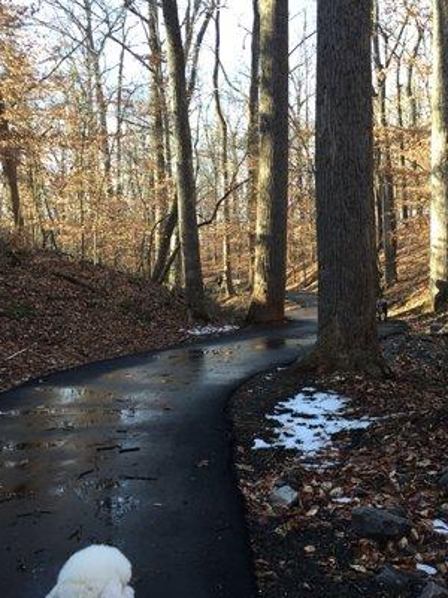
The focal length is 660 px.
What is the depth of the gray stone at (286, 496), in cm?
515.4
